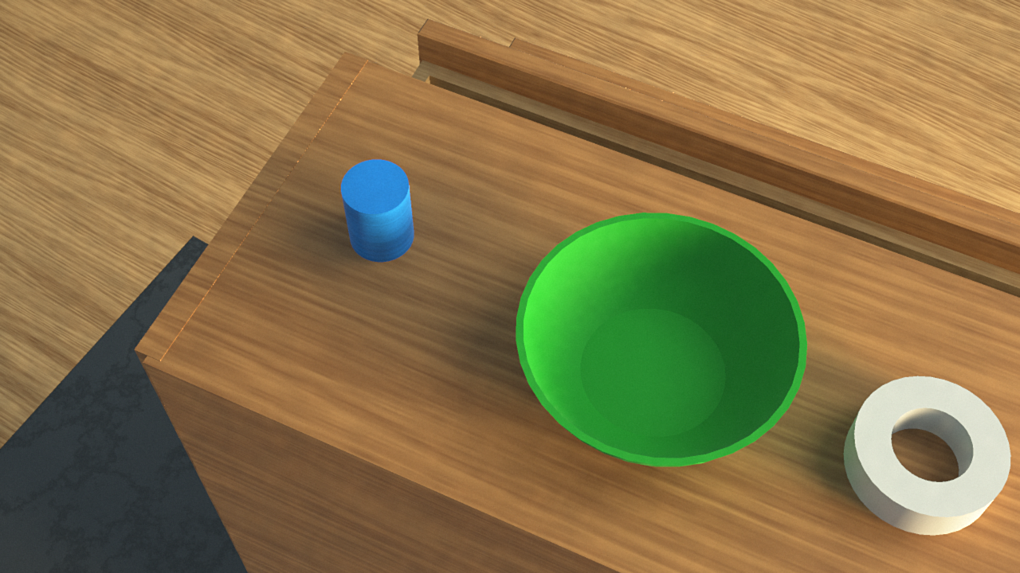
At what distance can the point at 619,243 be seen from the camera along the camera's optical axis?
1.783 feet

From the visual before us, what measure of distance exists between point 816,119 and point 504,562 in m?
2.04

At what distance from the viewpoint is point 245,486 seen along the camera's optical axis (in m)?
0.63

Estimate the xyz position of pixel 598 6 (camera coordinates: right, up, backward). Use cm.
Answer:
(18.0, 56.9, -260.1)

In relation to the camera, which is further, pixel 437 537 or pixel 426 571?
pixel 426 571

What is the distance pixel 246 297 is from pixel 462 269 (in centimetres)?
9.5

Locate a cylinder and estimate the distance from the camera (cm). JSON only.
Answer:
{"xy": [378, 210], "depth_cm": 54.0}

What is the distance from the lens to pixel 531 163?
0.60 m

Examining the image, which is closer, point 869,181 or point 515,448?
point 515,448

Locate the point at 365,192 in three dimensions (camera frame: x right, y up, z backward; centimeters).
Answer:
(-6.2, 4.0, -54.5)

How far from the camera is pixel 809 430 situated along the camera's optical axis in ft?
1.73

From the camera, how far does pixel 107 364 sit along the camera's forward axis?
1.25 meters

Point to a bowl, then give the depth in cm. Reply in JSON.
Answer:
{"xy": [661, 339], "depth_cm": 54.6}

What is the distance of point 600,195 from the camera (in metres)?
0.59

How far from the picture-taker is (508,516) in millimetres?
508

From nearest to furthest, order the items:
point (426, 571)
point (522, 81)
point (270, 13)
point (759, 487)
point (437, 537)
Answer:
point (759, 487) < point (437, 537) < point (426, 571) < point (522, 81) < point (270, 13)

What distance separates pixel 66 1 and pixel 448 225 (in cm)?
227.3

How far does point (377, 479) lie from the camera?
53.3 cm

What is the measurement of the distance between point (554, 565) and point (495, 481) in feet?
0.14
